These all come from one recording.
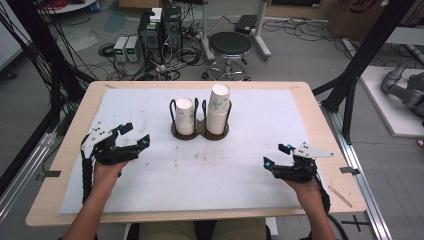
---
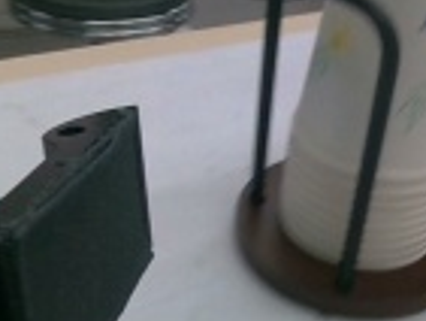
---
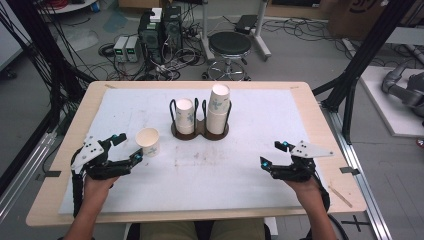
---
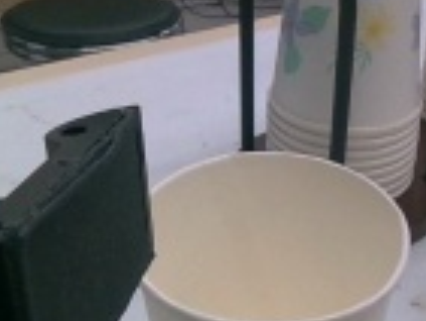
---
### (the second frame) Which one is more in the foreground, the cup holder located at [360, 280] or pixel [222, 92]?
cup holder located at [360, 280]

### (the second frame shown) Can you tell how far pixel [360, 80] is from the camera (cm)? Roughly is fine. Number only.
23

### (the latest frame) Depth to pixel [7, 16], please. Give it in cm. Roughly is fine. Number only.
122

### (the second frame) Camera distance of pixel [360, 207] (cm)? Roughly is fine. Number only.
23

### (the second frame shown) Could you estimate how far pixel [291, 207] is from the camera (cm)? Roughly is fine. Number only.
28

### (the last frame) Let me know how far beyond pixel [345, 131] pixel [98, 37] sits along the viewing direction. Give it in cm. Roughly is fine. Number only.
89

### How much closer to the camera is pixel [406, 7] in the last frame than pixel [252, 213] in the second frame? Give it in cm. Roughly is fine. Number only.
4

